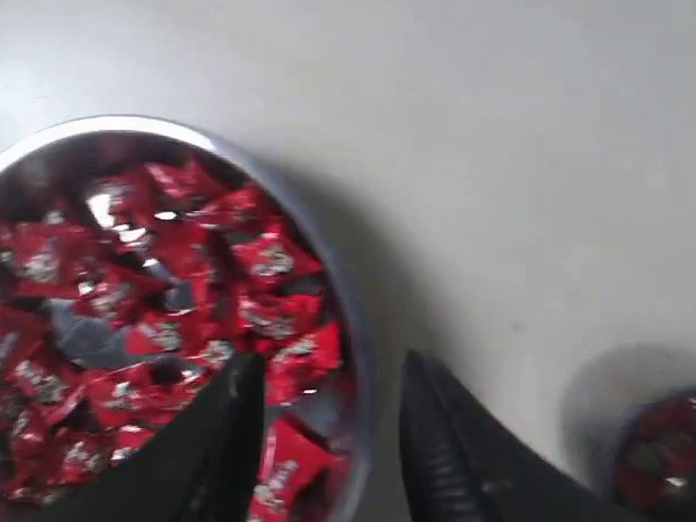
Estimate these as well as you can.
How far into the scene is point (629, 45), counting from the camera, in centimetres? 24.0 cm
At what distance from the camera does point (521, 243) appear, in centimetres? 25.1 cm
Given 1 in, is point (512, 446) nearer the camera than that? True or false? false
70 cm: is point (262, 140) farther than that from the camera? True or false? false
